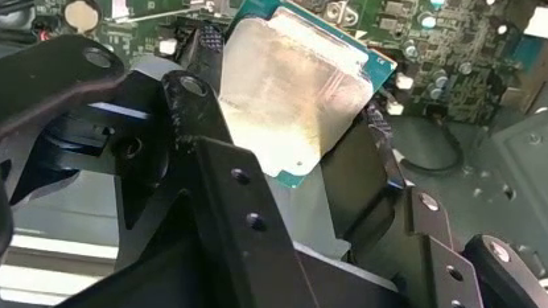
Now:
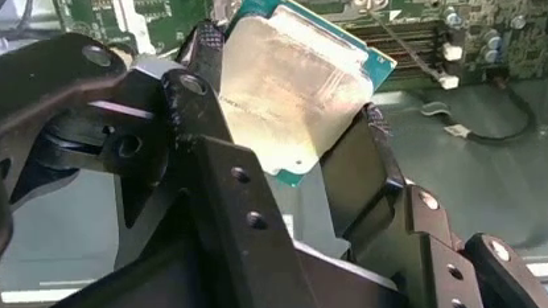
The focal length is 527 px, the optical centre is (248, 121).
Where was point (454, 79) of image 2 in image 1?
[400, 107]
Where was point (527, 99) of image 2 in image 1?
[459, 140]
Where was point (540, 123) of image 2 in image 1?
[466, 163]
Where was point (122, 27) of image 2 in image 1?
out of view
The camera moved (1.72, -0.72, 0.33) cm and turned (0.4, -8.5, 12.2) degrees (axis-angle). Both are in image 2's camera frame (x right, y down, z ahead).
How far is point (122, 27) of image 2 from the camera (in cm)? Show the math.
Same point in image 1: out of view, so can't triangulate
Depth ≈ 31.5 cm
